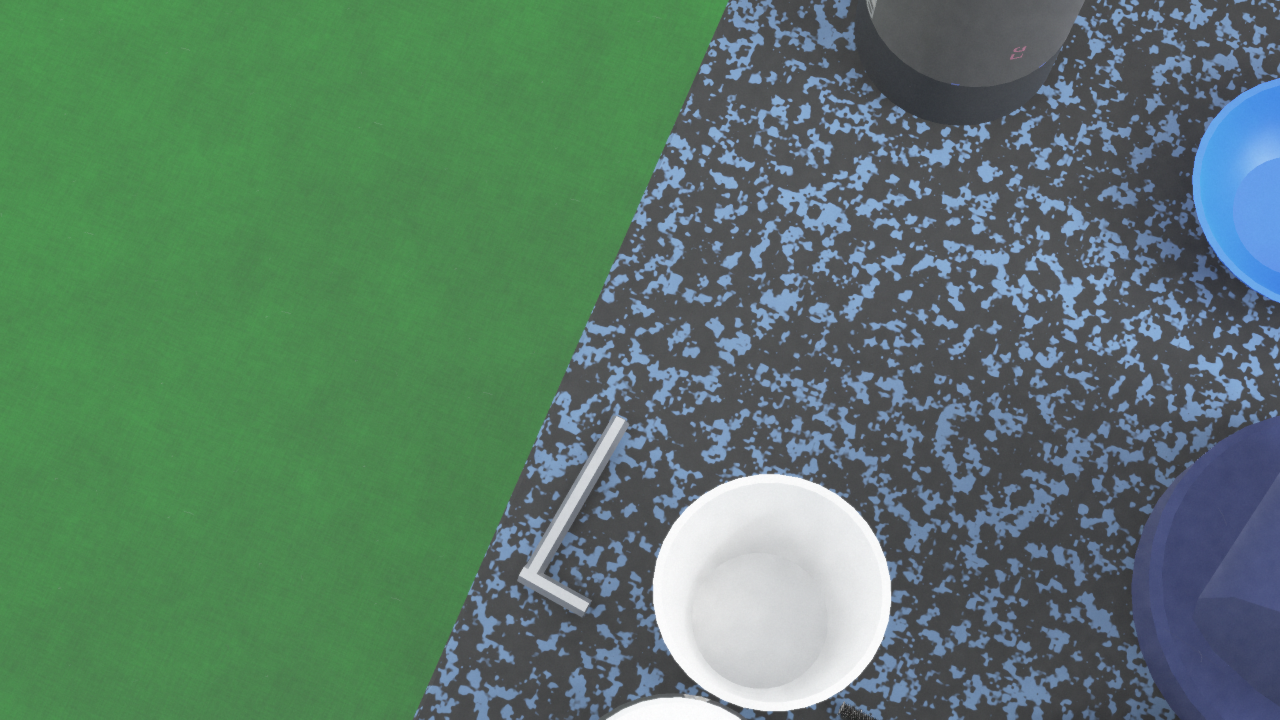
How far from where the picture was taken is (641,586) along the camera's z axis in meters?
0.760

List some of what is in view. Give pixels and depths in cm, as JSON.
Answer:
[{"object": "hex key", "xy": [565, 521], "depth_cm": 76.0}]

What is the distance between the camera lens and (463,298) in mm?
1464

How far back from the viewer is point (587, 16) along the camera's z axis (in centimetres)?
152.9

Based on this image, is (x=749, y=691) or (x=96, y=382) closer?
(x=749, y=691)

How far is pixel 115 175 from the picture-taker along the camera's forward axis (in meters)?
1.492

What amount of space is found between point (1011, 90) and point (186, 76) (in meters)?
0.897

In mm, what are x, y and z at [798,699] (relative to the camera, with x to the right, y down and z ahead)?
(56, 119, 673)

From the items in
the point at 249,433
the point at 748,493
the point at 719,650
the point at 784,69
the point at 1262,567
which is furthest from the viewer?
the point at 249,433

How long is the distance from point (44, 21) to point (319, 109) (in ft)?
0.775

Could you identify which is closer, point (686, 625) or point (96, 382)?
point (686, 625)

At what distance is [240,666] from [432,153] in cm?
41.9

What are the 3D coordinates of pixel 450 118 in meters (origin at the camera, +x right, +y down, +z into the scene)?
(-0.149, -0.190, 1.505)

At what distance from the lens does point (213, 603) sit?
1399mm

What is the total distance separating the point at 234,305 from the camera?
1.462 meters

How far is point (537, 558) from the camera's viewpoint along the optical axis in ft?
2.481

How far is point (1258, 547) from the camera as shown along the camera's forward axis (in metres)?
0.624

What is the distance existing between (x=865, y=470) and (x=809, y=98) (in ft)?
0.538
